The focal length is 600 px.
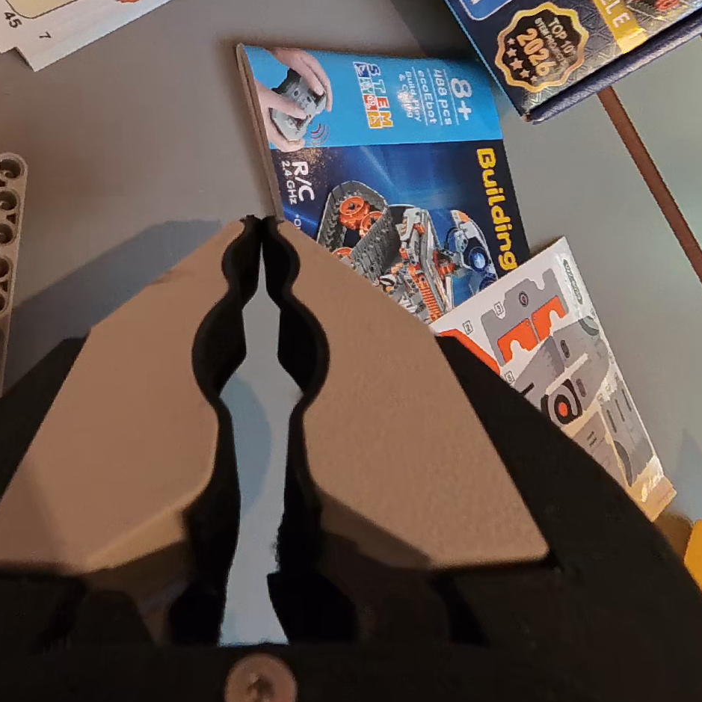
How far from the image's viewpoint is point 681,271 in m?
0.36

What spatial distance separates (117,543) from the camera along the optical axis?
66mm

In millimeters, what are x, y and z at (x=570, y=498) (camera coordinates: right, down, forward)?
(25, 16, 78)

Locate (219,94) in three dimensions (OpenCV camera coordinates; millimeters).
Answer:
(-42, -81, 176)

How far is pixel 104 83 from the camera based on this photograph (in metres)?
0.15

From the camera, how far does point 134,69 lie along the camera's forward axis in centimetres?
15.7

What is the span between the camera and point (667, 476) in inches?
12.62

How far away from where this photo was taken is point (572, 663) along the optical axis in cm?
6.3

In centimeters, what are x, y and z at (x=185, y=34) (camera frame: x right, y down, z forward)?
(-5.1, -9.8, 16.9)

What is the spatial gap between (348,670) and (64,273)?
120 mm

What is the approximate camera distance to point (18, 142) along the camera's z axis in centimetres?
13.5

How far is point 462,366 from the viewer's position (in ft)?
0.31

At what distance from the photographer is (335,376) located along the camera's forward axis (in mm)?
90
